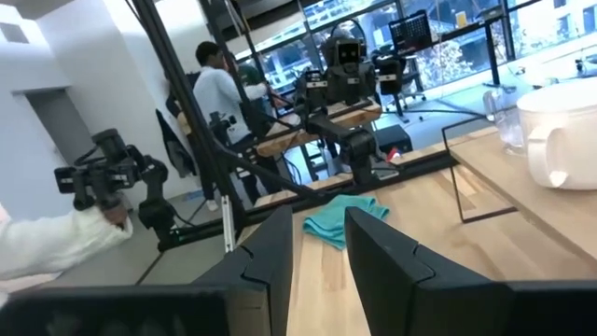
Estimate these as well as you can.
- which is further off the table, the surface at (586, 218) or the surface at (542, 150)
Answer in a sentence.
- It's the surface at (542, 150).
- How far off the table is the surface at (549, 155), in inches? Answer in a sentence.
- Its height is 8 in.
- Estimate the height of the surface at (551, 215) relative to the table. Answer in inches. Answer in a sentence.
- It's 6 in up.
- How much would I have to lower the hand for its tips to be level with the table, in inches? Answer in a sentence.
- The tips are 12 in up.
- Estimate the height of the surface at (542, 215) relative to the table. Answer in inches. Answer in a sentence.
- It's 6 in up.
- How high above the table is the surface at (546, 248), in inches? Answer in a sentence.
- It's 0 in up.
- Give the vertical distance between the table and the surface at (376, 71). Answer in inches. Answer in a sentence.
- Its height is 11 in.
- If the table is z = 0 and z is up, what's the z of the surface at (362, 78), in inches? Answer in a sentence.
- It's 11 in up.
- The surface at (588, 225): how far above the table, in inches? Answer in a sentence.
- Its height is 6 in.
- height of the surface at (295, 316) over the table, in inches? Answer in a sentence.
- It's 0 in up.
